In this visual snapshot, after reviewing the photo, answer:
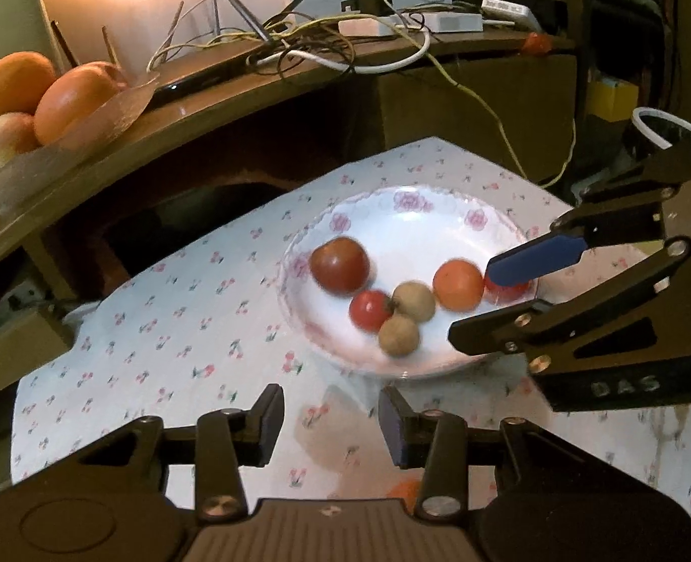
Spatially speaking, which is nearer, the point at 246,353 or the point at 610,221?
the point at 610,221

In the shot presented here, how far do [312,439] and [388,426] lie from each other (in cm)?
10.0

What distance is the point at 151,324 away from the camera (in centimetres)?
29.4

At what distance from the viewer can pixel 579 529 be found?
42mm

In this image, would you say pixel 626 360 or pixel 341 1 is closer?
pixel 626 360

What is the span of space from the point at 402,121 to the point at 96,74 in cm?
33.8

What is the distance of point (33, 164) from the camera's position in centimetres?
20.5

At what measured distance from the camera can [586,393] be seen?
8.7 centimetres

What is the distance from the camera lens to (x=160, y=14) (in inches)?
19.04

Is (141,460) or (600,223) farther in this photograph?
(600,223)

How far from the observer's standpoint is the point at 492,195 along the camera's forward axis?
0.34m

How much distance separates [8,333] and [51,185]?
0.482ft

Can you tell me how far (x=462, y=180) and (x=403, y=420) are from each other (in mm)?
315

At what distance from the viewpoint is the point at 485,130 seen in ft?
1.56

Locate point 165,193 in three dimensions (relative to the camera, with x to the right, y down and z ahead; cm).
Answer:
(-19.8, -10.0, 37.4)

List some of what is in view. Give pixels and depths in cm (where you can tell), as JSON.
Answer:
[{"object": "small red tomato", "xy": [370, 310], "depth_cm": 23.1}, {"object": "white floral plate", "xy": [428, 209], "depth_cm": 30.8}, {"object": "large dark red tomato", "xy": [340, 265], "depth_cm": 25.1}, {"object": "orange fruit", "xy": [405, 490]}]

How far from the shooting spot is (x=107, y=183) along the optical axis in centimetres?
27.9

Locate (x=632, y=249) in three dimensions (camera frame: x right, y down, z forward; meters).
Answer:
(0.257, -0.033, 0.262)
